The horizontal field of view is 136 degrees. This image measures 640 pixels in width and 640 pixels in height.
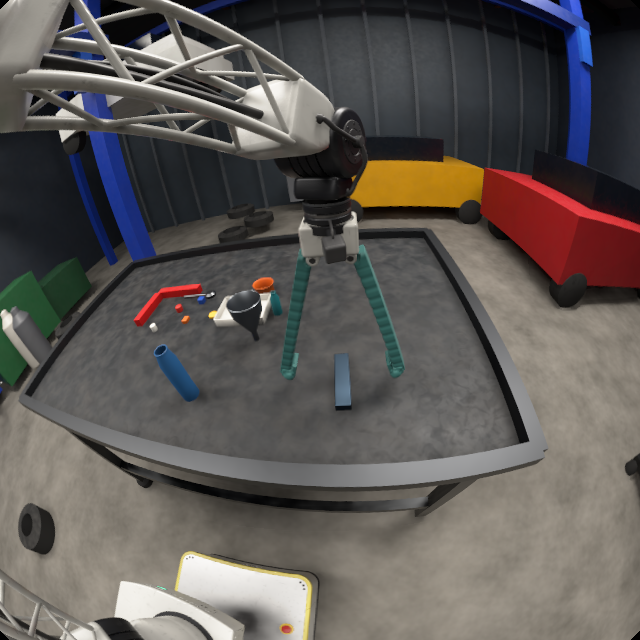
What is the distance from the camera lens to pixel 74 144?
5.374 feet

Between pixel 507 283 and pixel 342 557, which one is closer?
pixel 342 557

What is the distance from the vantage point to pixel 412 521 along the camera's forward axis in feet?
3.032

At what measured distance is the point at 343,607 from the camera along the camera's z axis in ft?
2.127

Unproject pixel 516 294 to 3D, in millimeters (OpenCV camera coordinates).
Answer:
(1831, -238, 2035)

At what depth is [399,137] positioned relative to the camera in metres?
2.997

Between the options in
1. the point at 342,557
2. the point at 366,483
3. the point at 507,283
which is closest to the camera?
the point at 366,483

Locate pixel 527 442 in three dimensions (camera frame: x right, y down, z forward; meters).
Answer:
(0.384, 0.226, 0.356)

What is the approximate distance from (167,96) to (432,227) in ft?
12.370

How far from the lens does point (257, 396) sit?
570 mm

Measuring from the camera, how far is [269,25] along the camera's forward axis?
2482mm

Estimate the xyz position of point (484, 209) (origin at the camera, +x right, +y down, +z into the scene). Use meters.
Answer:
(2.186, -1.469, 2.903)

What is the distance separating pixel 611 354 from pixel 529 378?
1.093 metres

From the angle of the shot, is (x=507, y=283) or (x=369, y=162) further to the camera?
(x=369, y=162)

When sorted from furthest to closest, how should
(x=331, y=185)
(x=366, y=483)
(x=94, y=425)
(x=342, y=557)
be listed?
(x=342, y=557) → (x=94, y=425) → (x=366, y=483) → (x=331, y=185)

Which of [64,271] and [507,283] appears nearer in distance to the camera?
[507,283]

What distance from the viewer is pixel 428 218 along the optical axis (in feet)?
11.754

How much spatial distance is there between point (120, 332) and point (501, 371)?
1206 mm

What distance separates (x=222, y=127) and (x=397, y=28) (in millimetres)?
3602

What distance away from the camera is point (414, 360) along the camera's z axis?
0.596 meters

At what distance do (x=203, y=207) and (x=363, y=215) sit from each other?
10.883ft

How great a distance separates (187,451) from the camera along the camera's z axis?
43.5cm

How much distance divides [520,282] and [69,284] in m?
5.700
